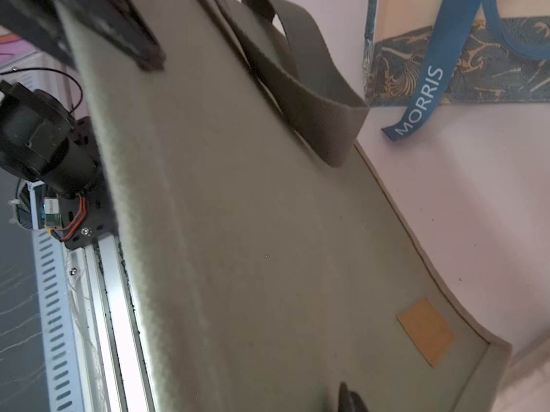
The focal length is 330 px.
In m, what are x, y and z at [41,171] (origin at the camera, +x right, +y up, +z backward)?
(-0.286, 0.038, -0.425)

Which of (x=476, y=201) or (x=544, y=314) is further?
(x=476, y=201)

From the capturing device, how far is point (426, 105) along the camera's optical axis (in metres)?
0.414

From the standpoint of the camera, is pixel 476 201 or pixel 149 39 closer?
pixel 149 39

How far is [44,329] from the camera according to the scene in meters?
0.421

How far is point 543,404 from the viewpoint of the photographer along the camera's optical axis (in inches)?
11.34

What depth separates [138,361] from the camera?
0.388 m

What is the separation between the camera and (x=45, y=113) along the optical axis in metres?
0.399

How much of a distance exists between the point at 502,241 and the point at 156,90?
1.344 feet

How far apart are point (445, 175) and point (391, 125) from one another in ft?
0.324

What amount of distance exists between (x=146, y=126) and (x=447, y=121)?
457 millimetres

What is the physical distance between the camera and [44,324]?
16.74 inches

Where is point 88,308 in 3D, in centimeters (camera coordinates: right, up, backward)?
(-23.2, -12.1, -41.9)

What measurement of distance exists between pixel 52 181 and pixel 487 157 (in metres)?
0.571

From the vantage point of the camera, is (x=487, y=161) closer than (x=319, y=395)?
No

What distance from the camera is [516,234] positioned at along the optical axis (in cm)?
36.3

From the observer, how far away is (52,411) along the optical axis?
0.379 meters

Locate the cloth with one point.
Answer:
(275, 263)
